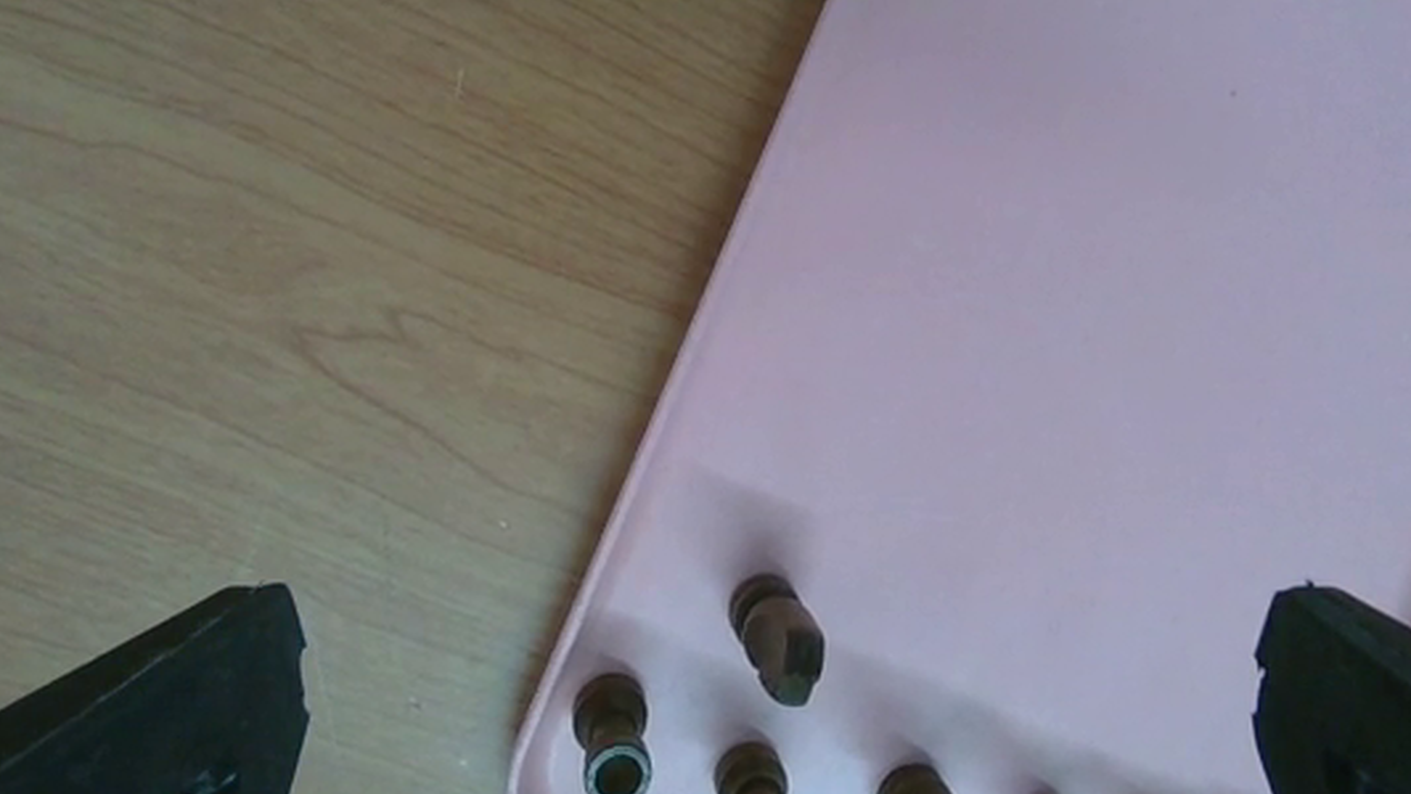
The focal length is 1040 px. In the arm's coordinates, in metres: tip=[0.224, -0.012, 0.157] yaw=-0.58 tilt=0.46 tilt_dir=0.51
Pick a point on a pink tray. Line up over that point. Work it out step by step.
Pink tray: pixel (1144, 297)
Spot straight below the gripper: (639, 414)
Error right in the image ≈ 0.127 m
Error up in the image ≈ 0.026 m
Image right, in the arm's axes = (cos(yaw), sin(yaw)) = (cos(-0.58), sin(-0.58)) = (0.836, -0.548)
Image up, in the arm's axes = (-sin(yaw), cos(yaw)) = (0.548, 0.836)
Move = error right × image right + error up × image up = 0.127 × (0.836, -0.548) + 0.026 × (0.548, 0.836) = (0.120, -0.048) m
Goal = tip + move = (0.224, -0.012) + (0.120, -0.048) = (0.344, -0.060) m
Distance to move = √(0.120² + (-0.048)²) = 0.129 m
Lined up before the move (within 0.02 m)? 0.129 ≥ 0.02, so no
